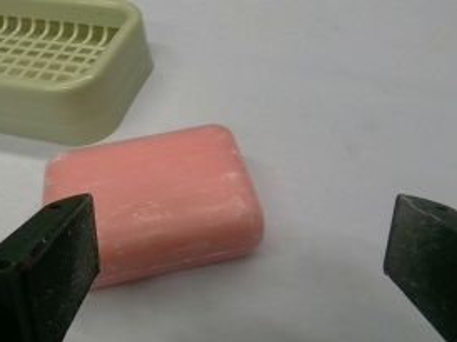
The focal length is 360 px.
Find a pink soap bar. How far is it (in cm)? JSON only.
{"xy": [179, 214], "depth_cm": 12.2}
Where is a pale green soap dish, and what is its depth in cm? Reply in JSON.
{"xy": [29, 69], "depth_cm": 19.5}
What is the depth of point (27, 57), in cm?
20.2
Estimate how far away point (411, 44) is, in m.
0.23
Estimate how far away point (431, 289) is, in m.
0.08
